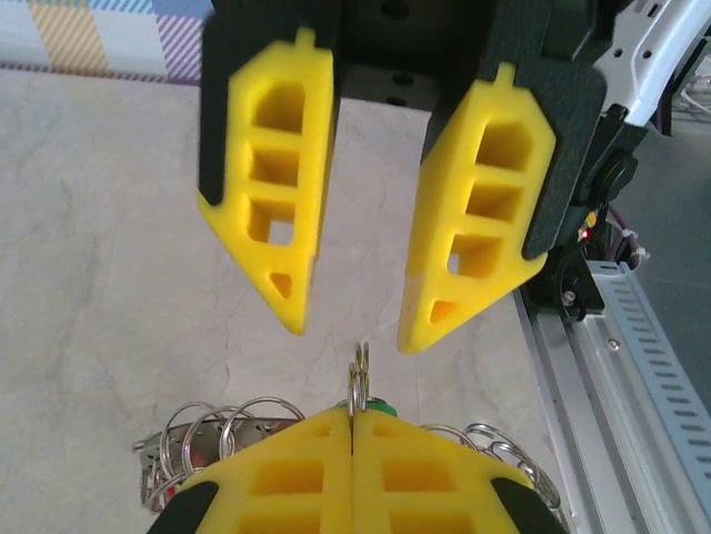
estimated depth of point <690, 309> (millimetres): 399
further back: point <341, 38> or point <78, 377>: point <78, 377>
camera distance point <88, 357> minus point <268, 68> (millimetres): 240
range to point <314, 21> (millimetres): 83
